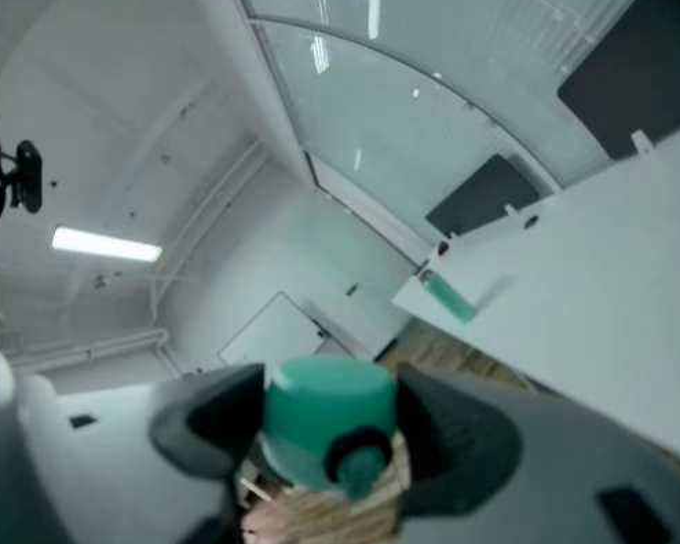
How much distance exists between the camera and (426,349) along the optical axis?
7.308ft

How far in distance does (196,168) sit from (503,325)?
3548 millimetres

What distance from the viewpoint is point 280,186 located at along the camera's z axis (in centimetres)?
325.9

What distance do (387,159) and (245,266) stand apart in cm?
284.2

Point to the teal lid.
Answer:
[325,419]

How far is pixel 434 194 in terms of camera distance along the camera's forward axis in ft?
3.845

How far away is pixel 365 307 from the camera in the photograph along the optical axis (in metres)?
2.825

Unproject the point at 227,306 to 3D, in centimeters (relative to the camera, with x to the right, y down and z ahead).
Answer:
(-191.1, 60.2, 322.8)

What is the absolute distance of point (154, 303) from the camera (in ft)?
9.201

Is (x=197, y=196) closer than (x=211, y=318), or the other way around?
(x=197, y=196)

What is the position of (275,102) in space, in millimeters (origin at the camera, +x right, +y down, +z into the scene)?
(-519, -1435, 1400)

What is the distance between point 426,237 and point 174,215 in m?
3.535

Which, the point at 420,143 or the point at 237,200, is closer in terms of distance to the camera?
the point at 420,143

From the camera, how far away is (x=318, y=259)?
2.877 meters

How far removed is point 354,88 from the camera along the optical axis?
32.81 inches

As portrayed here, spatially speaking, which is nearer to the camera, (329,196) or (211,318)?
(329,196)

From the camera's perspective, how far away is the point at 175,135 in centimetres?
178.8

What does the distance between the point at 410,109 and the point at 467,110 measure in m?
0.265
